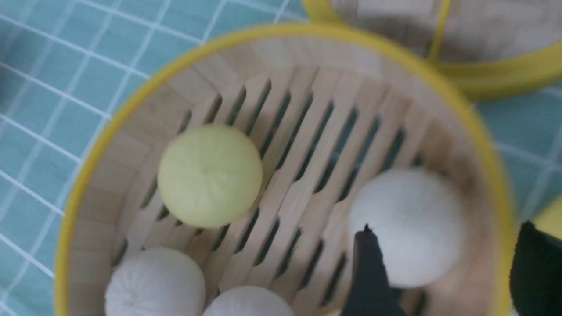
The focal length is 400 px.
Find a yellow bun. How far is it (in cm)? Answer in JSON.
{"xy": [209, 170], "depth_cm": 19.9}
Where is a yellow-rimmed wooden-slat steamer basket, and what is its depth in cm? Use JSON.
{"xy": [348, 112], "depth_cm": 21.9}
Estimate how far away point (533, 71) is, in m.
0.20
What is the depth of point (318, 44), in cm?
20.8
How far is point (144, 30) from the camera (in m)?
0.31
